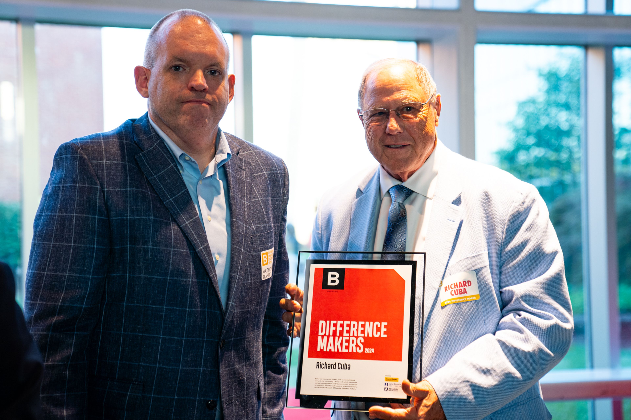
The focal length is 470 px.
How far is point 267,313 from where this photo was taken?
194 cm

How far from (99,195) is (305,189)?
2055 mm

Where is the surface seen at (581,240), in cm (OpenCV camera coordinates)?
(216, 25, 379)

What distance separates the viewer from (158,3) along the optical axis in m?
2.93

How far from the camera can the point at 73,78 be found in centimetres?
311

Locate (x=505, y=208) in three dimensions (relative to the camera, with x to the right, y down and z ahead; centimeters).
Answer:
(70, -1, 174)

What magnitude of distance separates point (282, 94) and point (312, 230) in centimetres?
158

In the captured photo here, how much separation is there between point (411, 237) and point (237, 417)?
35.2 inches

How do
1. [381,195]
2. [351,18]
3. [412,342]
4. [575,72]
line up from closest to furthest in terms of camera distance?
1. [412,342]
2. [381,195]
3. [351,18]
4. [575,72]

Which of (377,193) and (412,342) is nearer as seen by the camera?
(412,342)

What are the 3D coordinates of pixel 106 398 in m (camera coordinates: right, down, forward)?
(-0.67, 0.60, 1.49)

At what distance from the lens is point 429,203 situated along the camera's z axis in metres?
1.82

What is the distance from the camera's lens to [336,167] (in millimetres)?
3494

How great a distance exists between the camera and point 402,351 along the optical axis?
1511 millimetres

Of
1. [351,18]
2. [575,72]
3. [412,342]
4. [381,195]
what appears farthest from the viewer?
[575,72]

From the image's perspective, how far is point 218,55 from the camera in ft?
5.42

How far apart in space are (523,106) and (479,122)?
39cm

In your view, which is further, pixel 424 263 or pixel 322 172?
pixel 322 172

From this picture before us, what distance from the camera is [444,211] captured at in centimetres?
177

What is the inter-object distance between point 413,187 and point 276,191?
548 mm

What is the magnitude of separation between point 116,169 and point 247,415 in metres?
0.96

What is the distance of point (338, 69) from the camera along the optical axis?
3479mm

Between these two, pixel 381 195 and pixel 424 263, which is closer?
pixel 424 263
